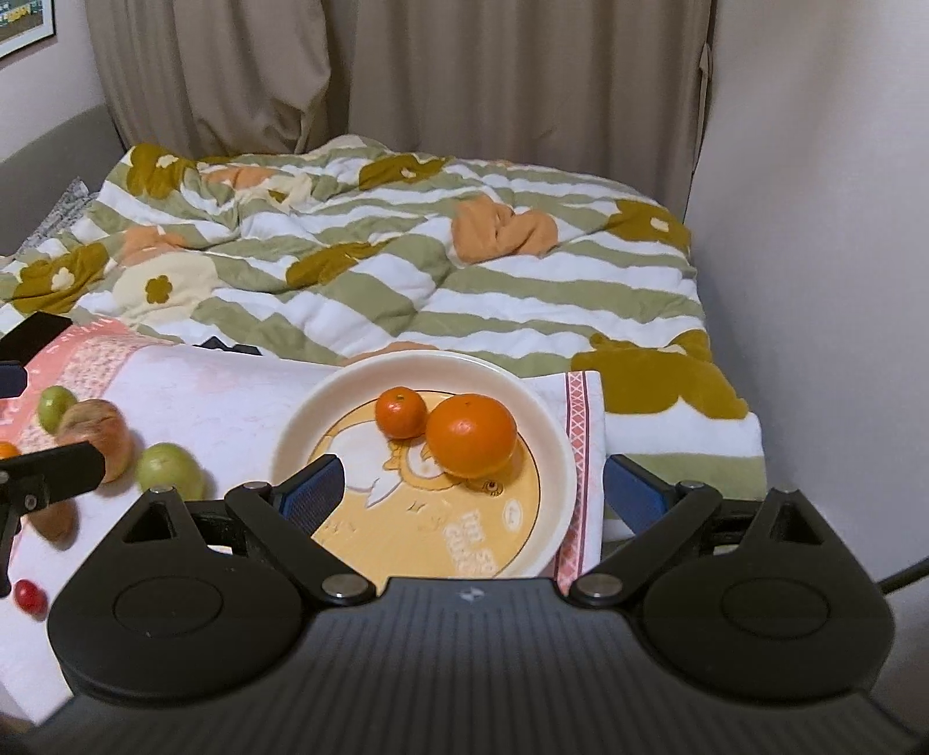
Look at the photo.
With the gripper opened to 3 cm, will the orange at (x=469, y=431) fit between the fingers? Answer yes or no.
no
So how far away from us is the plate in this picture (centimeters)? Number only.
26.9
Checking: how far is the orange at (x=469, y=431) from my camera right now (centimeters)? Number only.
26.6
